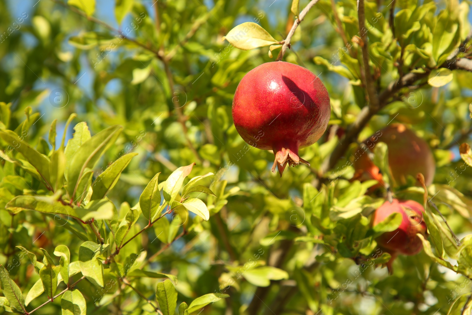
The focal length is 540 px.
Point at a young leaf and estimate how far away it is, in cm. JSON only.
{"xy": [89, 156], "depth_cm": 36.9}
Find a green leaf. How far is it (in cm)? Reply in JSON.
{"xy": [40, 205], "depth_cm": 36.9}
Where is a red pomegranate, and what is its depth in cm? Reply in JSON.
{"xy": [280, 110], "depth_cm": 39.2}
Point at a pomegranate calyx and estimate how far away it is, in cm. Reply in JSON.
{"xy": [286, 159], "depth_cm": 41.5}
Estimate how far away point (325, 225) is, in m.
0.497
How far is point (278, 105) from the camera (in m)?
0.391
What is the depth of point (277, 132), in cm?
40.2
